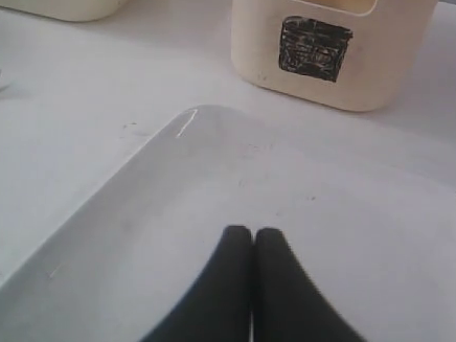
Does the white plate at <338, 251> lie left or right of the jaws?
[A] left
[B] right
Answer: B
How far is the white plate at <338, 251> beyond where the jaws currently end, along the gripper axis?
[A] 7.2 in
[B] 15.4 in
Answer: A
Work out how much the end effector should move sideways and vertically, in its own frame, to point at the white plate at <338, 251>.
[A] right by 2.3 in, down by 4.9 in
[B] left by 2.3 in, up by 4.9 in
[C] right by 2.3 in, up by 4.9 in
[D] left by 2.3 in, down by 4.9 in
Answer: A
